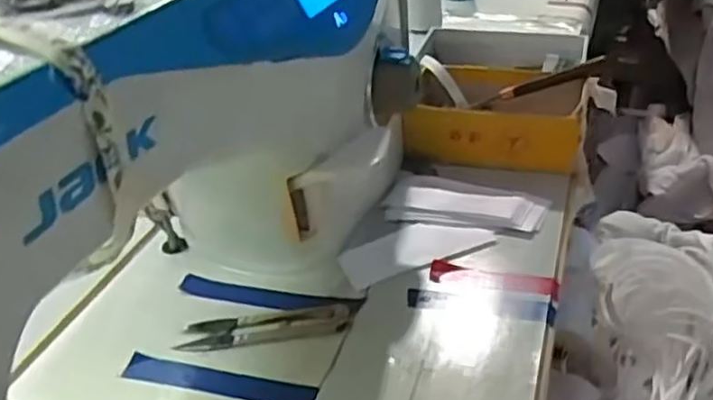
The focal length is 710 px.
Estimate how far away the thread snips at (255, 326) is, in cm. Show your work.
Edge pixels: (175, 345), (352, 320)
Real size: about 11.0 cm
Apparent size = sqrt((352 - 175)^2 + (345 - 320)^2) = 179 px
Depth = focal length * real size / apparent size = 710 * 11.0 / 179 = 43.6 cm
